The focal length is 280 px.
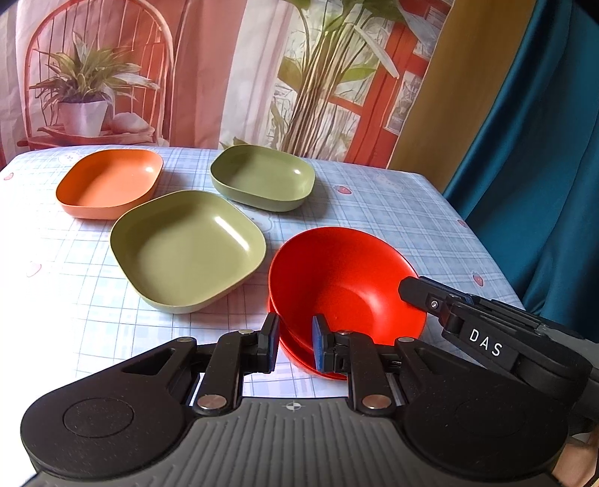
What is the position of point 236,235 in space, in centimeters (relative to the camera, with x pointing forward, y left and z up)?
(31.4, 6.6, 2.0)

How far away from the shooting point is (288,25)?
40.1 cm

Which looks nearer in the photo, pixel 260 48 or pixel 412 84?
pixel 260 48

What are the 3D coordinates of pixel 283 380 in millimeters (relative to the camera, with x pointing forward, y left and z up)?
(223, 9, -109)

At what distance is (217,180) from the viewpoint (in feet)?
1.232

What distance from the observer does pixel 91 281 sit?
0.234m

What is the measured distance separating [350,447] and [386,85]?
63.4 centimetres

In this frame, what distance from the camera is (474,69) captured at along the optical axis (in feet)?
1.599

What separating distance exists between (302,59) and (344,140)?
0.680 ft

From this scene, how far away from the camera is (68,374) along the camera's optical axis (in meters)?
0.164

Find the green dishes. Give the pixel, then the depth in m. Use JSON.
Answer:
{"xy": [228, 228], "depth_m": 0.319}

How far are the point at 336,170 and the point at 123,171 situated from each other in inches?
15.13

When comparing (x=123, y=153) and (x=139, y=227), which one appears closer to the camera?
(x=139, y=227)

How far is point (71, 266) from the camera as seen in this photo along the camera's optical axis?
0.235 meters

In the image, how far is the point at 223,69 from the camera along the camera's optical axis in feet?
1.492

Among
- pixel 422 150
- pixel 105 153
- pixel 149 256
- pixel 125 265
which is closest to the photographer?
pixel 125 265

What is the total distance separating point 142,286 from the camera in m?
0.239

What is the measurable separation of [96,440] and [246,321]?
0.220 metres
